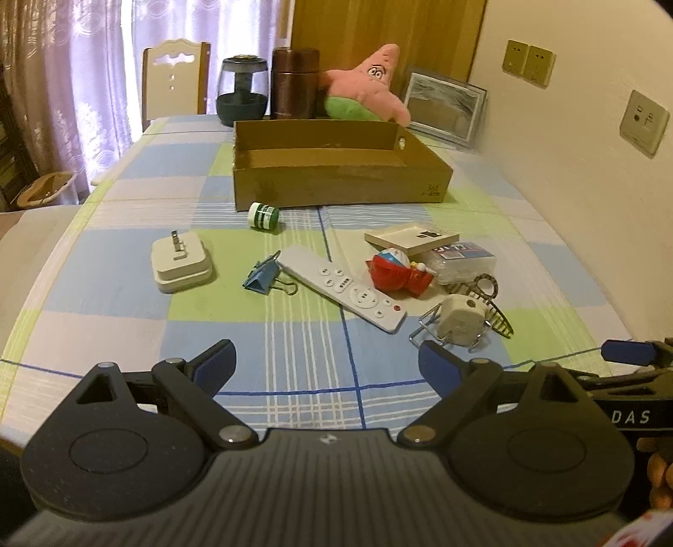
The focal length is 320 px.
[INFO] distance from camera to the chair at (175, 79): 1.063m.
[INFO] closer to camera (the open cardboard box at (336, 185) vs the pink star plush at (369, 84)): The open cardboard box.
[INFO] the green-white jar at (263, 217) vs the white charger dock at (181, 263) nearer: The white charger dock.
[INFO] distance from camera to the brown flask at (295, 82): 0.599m.
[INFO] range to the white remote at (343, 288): 0.315m.
